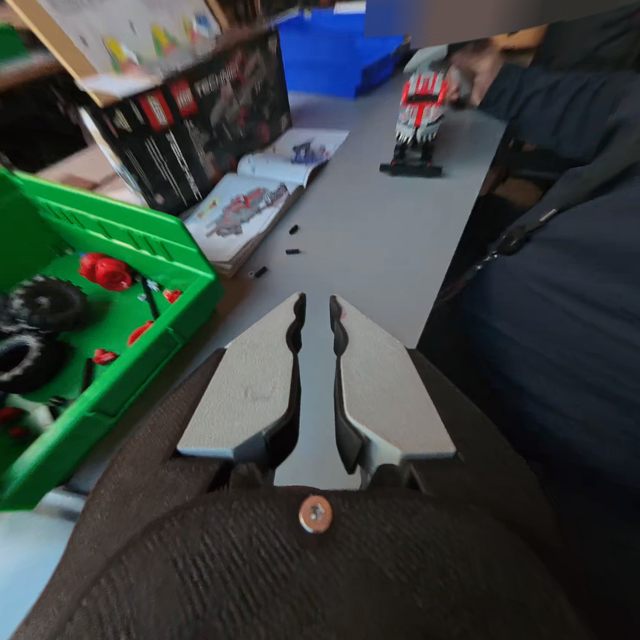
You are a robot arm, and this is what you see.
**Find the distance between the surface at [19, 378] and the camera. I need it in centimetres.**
23.8 cm

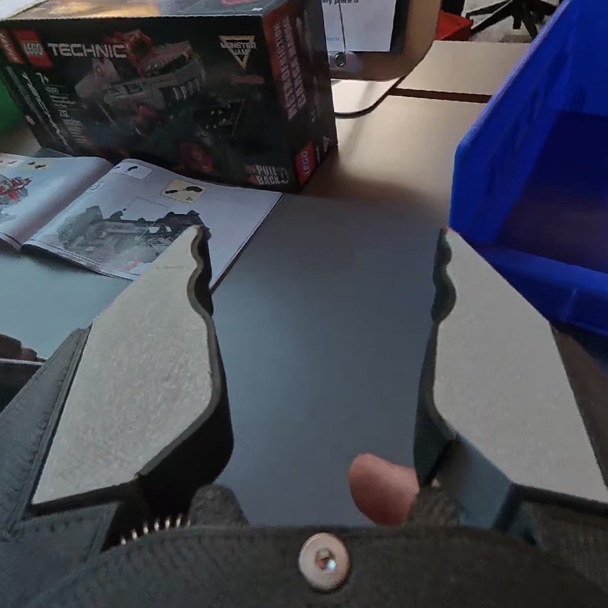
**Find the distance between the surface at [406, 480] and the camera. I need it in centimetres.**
19.3 cm

